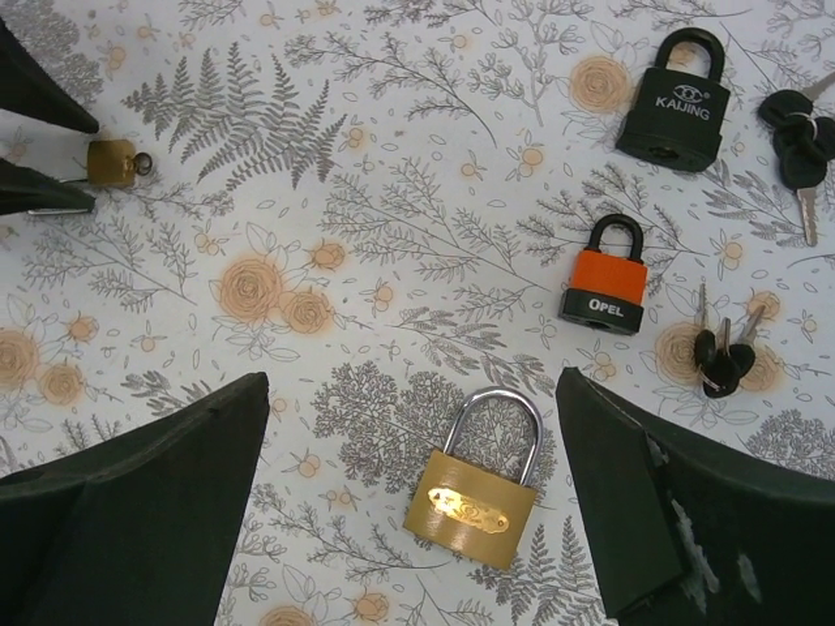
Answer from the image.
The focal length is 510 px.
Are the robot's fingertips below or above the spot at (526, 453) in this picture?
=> In the picture, the robot's fingertips are above the spot at (526, 453).
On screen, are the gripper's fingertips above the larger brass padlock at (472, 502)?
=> Yes.
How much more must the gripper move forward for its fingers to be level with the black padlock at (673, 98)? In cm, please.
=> Estimated 21.4 cm.
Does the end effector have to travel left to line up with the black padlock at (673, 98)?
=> No
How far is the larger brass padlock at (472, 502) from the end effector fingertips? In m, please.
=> 0.176 m in a straight line.
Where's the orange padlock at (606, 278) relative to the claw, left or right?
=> Right!
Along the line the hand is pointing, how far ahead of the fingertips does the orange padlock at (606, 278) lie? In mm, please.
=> About 130 mm, forward only.
